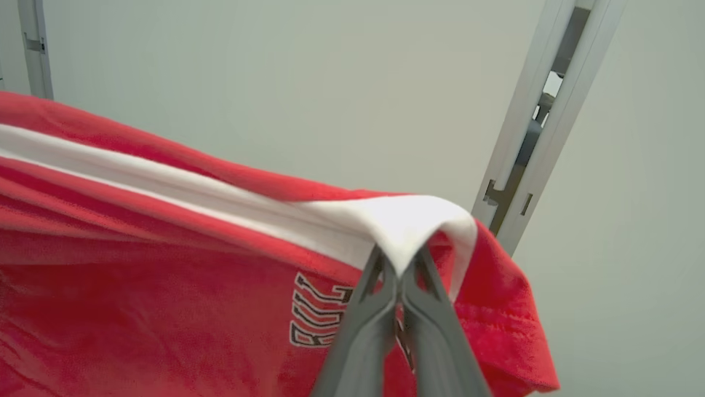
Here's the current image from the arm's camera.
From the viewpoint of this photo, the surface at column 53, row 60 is 80 cm away.
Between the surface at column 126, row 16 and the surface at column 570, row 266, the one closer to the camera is the surface at column 570, row 266.
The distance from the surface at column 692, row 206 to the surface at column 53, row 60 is 116 cm.
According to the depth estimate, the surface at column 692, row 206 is 41 cm from the camera.
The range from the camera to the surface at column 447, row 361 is 6 cm.
